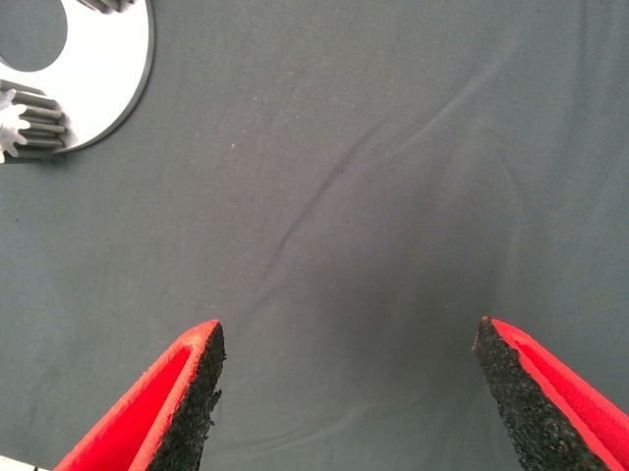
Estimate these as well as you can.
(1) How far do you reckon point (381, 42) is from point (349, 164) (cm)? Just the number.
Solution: 6.7
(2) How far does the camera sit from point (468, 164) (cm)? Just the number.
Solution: 21.5
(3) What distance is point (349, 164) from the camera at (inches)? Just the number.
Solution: 8.6
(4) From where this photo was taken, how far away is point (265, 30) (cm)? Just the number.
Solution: 20.5
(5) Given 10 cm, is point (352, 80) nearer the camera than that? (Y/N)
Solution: N
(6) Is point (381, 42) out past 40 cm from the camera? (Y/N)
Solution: N
